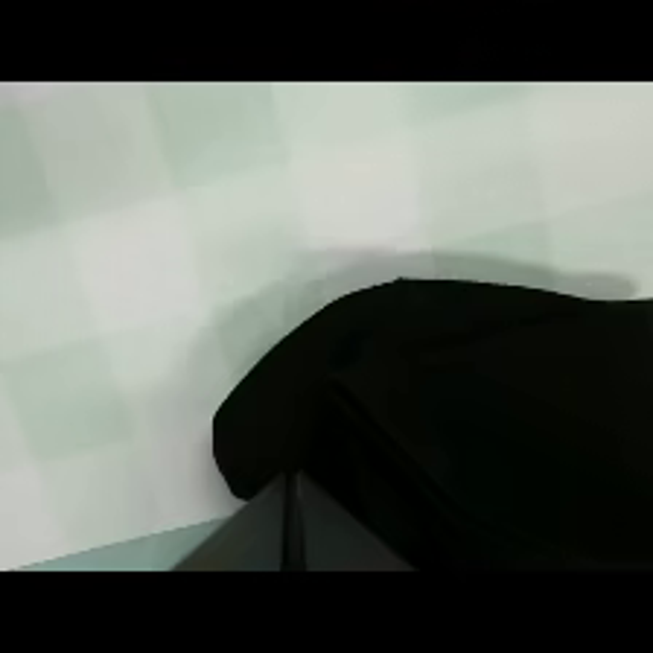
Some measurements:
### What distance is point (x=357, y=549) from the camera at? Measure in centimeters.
14.0cm

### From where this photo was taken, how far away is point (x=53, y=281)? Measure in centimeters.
24.9cm

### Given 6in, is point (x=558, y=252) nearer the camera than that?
no

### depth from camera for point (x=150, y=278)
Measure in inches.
9.8in

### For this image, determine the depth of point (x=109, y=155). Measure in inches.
9.3in

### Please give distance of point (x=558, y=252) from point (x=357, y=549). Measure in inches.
6.3in

